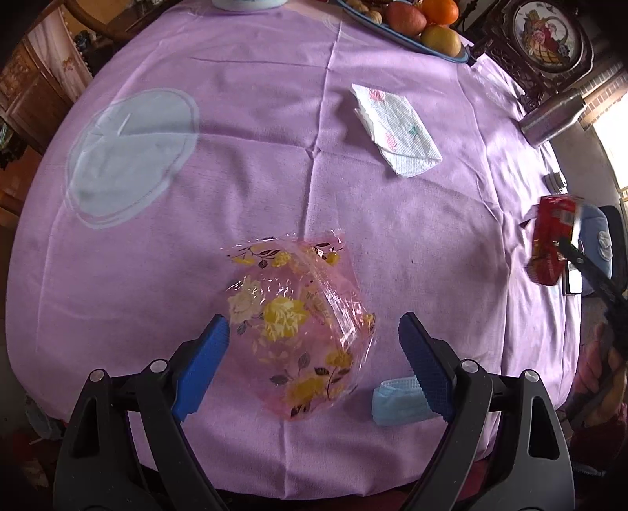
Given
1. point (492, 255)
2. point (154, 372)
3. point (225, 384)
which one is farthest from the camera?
point (492, 255)

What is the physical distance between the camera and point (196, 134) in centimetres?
17.7

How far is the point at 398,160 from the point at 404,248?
0.282 feet

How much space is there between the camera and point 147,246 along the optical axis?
0.152m

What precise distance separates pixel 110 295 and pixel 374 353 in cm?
21.2

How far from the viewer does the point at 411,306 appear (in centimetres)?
18.5

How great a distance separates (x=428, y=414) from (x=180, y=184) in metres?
0.262

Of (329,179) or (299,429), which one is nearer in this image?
(299,429)

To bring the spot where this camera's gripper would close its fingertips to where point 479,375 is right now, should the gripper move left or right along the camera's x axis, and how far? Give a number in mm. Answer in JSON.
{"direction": "right", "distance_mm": 56}

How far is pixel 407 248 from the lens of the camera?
0.639 ft

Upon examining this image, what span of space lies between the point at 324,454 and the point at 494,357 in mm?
203

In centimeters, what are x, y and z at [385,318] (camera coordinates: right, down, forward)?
(5.5, 5.1, 17.8)

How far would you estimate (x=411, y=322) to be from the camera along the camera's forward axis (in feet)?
0.329

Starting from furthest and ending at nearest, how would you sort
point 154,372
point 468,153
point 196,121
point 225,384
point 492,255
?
point 468,153 > point 492,255 > point 196,121 > point 225,384 > point 154,372

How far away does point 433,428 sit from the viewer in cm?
16.2

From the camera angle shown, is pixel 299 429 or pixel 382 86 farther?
pixel 382 86

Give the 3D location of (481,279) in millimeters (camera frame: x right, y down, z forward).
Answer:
(173, 28, 207)

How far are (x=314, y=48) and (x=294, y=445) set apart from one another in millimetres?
417

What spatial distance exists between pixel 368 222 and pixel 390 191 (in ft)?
0.129

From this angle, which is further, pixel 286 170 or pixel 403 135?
pixel 403 135

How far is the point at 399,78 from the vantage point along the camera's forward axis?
0.248m

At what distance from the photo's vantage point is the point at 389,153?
0.682 feet

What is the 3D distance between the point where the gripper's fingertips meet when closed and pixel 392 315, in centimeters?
8.0

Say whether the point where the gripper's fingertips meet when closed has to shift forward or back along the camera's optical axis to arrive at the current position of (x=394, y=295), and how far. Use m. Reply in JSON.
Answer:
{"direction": "forward", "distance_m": 0.053}

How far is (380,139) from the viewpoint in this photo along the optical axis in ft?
0.662

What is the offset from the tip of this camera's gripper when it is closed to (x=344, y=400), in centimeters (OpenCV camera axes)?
(2.2, 7.6, 2.6)

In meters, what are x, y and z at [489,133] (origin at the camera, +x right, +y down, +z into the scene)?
(0.276, -0.187, 0.272)
